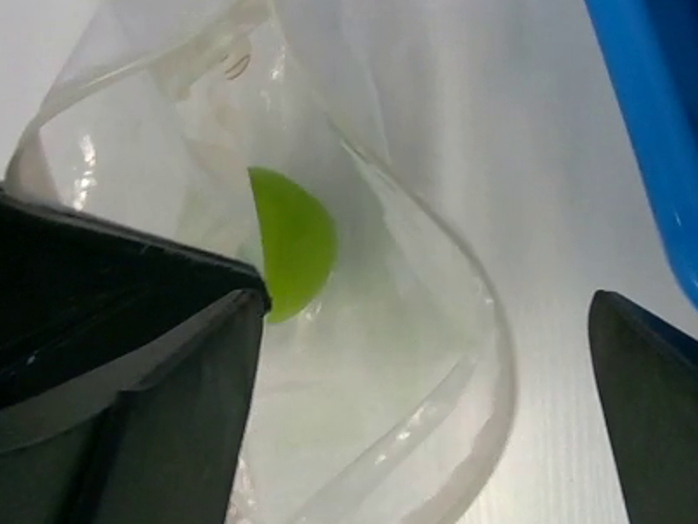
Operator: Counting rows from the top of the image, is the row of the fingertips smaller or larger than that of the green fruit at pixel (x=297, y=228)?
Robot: larger
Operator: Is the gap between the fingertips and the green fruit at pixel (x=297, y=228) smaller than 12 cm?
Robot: no
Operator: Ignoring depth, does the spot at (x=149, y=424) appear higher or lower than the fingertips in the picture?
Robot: lower
